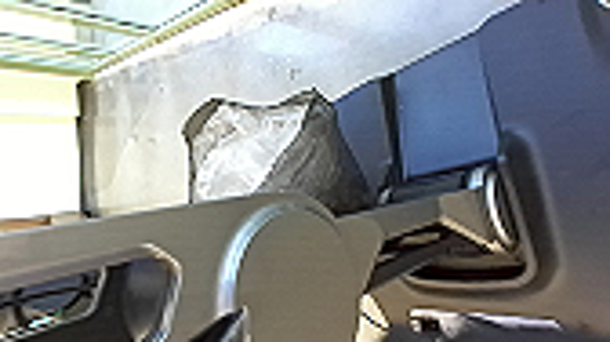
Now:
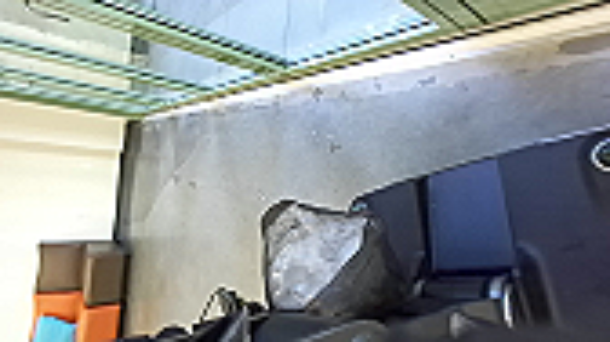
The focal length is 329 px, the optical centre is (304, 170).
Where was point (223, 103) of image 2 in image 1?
[173, 44]
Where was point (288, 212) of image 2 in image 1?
[217, 115]
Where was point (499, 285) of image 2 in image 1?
[480, 175]
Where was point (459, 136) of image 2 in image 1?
[430, 33]
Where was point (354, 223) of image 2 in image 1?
[294, 112]
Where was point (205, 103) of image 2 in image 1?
[155, 47]
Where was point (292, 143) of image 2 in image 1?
[249, 76]
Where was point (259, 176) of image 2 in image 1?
hidden
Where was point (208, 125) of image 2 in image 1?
[161, 71]
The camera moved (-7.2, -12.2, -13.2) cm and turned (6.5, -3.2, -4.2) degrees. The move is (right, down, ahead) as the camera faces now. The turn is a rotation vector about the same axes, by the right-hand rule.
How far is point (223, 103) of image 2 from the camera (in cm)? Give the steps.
In image 1: (173, 44)
Lens distortion: small
With the camera's turn undone = (173, 44) rotated by (-6.5, 3.2, 4.2) degrees = (206, 79)
Shift in y = 79 - 103 = -24 px
Pixels from centre = 79 - 170 = -91 px
Depth = (focal length * move down - pixels from centre * move ahead) / shift = (329 * (-12.2) - (-91) * (-13.2)) / (-24) = (-4013.8 - 1201.2) / (-24) = -5215 / (-24) = 217.3 cm
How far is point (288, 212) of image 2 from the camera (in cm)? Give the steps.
In image 1: (217, 115)
Lens distortion: small
With the camera's turn undone = (217, 115) rotated by (-6.5, 3.2, 4.2) degrees = (240, 148)
Shift in y = 148 - 212 = -64 px
Pixels from centre = 148 - 170 = -22 px
Depth = (focal length * move down - pixels from centre * move ahead) / shift = (329 * (-12.2) - (-22) * (-13.2)) / (-64) = (-4013.8 - 290.4) / (-64) = -4304.2 / (-64) = 67.3 cm
